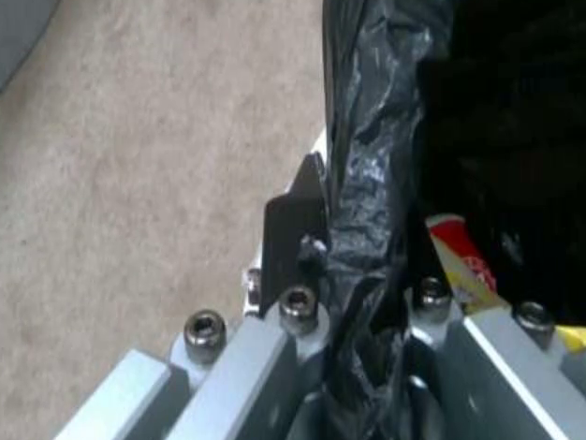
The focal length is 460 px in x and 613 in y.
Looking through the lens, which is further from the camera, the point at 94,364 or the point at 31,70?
the point at 31,70

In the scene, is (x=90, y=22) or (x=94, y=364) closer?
(x=94, y=364)

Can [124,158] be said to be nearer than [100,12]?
Yes

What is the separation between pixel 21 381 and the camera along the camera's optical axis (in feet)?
1.453

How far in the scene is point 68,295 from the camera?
0.471 metres

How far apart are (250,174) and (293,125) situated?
64mm

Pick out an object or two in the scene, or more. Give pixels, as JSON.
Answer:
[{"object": "liner", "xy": [535, 40]}, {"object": "red-and-white carton", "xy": [463, 266]}]

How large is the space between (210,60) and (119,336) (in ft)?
0.884

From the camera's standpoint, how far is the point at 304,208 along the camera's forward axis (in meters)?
0.131

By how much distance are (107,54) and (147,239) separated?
0.225 metres

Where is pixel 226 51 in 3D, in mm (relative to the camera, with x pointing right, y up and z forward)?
(-83, 157, 566)

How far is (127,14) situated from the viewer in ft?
2.006

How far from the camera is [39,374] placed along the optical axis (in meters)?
0.443

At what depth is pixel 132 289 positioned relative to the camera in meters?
0.465

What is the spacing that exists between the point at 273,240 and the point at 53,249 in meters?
0.448

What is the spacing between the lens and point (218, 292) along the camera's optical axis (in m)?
0.454

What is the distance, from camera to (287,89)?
528mm

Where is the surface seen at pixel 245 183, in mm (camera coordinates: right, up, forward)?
(-51, 30, 495)
